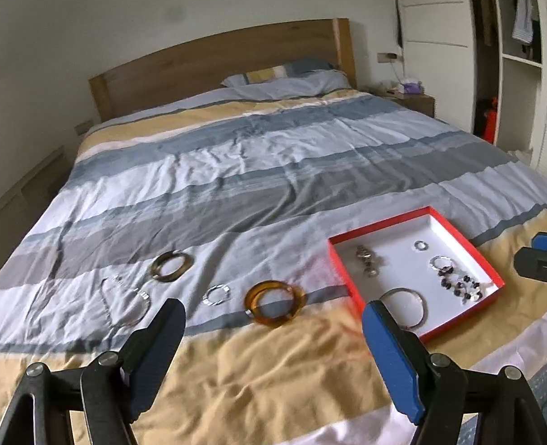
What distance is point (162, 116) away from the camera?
1.388 metres

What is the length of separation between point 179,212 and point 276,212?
9.16 inches

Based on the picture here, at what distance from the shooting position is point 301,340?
317 millimetres

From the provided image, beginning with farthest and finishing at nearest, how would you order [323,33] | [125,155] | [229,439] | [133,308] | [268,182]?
[323,33], [125,155], [268,182], [133,308], [229,439]

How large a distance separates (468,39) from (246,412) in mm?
1931

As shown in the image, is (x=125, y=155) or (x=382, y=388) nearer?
(x=382, y=388)

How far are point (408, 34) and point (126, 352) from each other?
236.6 cm

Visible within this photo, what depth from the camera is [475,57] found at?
109.9 centimetres

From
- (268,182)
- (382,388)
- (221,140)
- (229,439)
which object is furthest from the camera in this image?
(221,140)

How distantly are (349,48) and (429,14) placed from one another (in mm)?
668

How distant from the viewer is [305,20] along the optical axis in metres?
1.528

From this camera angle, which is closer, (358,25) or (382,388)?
(382,388)

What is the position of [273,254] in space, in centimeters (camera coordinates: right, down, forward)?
(0.0, 5.3, 46.4)

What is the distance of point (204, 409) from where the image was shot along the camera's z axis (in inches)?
10.11

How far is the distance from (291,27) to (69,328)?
77.46 inches

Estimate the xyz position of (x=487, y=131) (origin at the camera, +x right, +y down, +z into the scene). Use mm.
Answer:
(1371, -595, 1322)

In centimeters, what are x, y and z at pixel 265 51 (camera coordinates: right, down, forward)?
(-5.5, -114.1, 160.2)

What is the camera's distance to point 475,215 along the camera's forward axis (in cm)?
44.0

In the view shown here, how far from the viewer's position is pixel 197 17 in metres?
1.425

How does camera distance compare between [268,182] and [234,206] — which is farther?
[268,182]

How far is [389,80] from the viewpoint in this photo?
6.160 ft

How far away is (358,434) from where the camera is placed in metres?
0.213

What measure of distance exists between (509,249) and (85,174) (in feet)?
4.872
